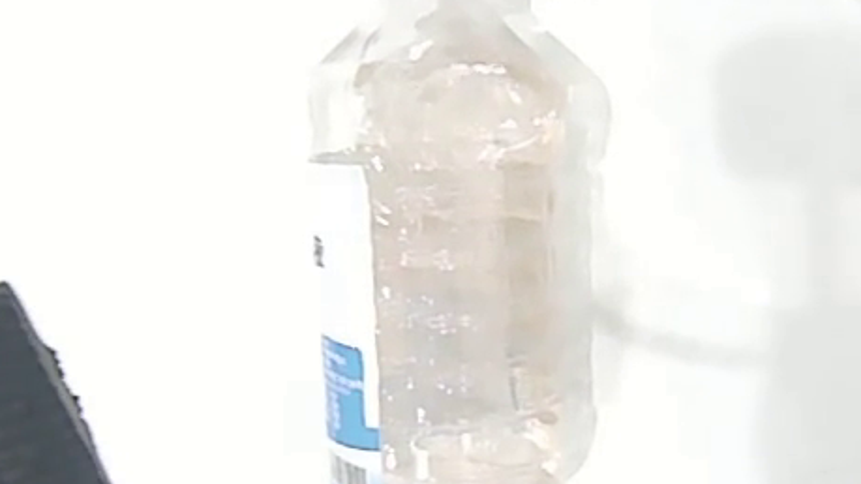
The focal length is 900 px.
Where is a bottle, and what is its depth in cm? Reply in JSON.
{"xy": [443, 130], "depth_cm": 21.6}
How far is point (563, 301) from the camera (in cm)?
25.6
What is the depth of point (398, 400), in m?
0.22
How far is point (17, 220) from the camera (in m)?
0.30
